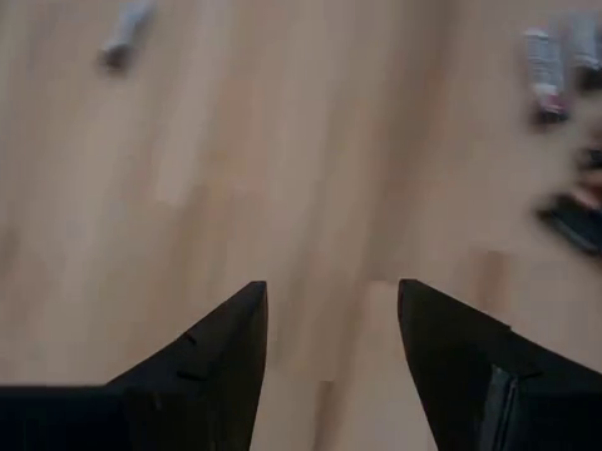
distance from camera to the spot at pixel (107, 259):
21 cm
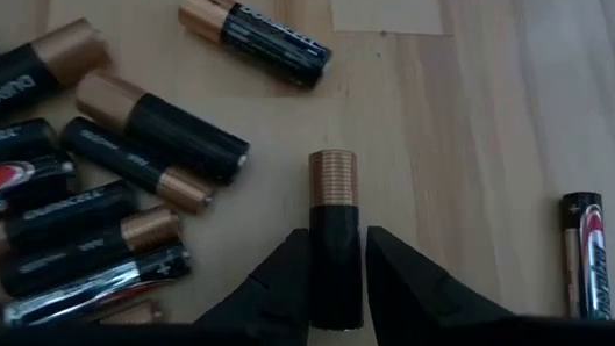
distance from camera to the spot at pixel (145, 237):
10 cm
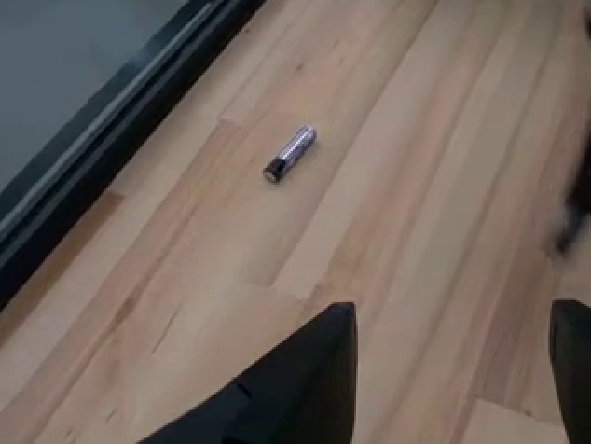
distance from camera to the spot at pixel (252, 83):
43 cm
